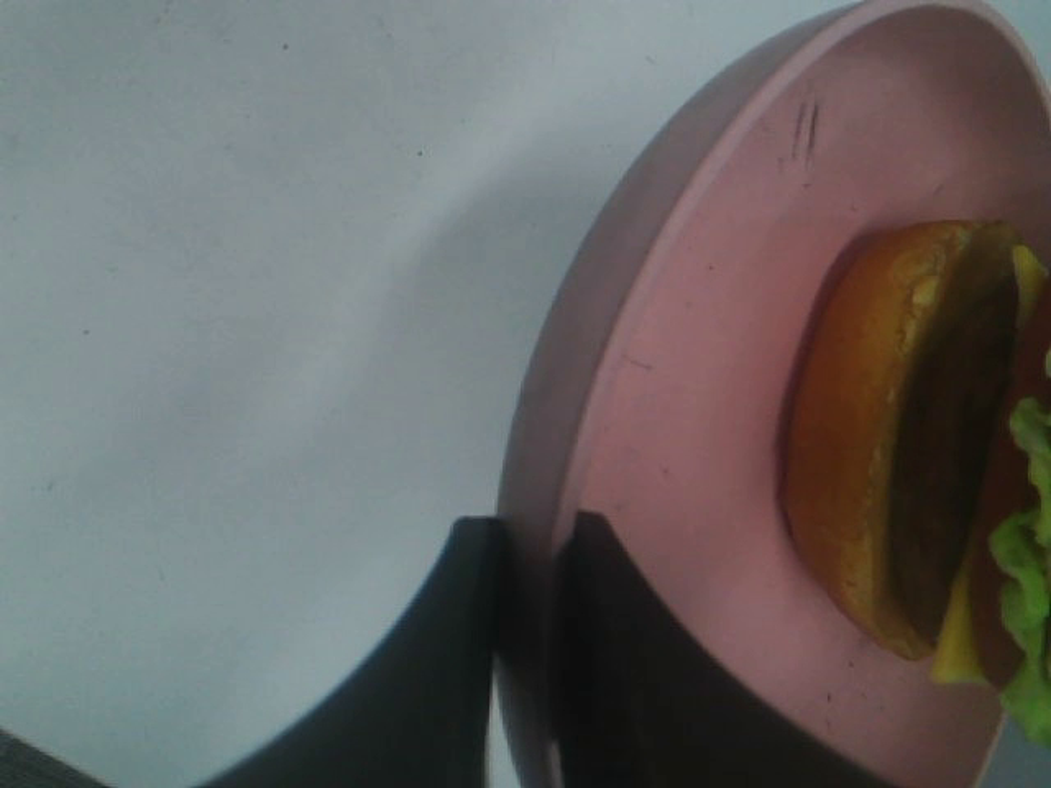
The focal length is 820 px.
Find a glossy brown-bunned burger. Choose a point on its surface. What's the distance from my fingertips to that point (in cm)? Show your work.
Where the fingertips would meet: pixel (527, 575), depth ≈ 12.0 cm
Glossy brown-bunned burger: pixel (905, 445), depth ≈ 15.8 cm
Ahead = object depth − fingertip depth = 15.8 − 12.0 = 3.8 cm
Right of the fingertips ≈ 7.3 cm
Down from the fingertips ≈ -1.5 cm
Total distance = √(ahead² + right² + down²) = √(3.8² + 7.3² + (-1.5)²) = 8.4 cm
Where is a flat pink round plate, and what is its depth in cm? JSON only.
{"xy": [690, 411], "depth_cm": 15.4}
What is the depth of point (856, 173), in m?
0.169
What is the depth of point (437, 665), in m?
0.078
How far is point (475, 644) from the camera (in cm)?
8.3
